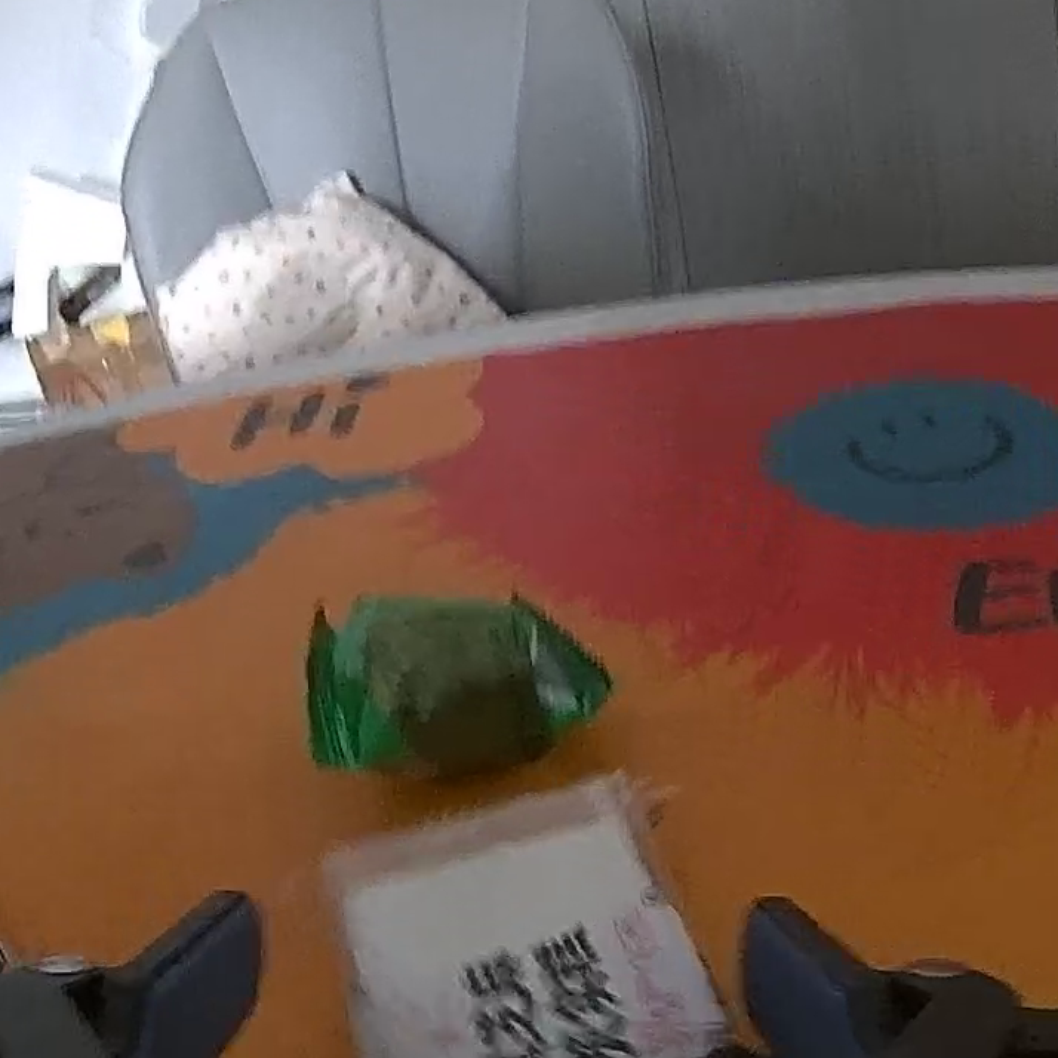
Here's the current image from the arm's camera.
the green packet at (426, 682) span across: 35 millimeters
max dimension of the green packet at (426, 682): 58 millimeters
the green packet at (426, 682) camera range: 207 millimeters
